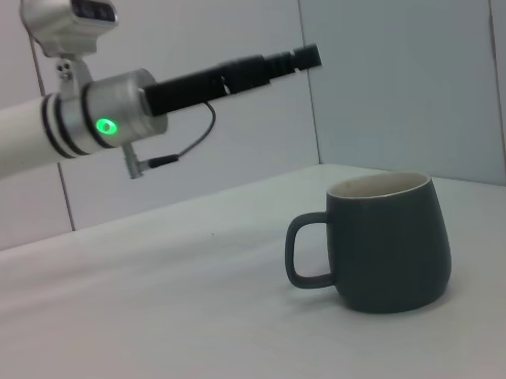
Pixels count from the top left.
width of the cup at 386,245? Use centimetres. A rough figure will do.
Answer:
Best guess: 13cm.
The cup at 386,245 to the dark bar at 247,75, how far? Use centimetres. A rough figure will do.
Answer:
The distance is about 19cm.
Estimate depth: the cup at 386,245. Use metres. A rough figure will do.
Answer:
The depth is 0.46m.
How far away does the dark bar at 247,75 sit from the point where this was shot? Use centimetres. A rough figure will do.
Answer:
Around 53cm.
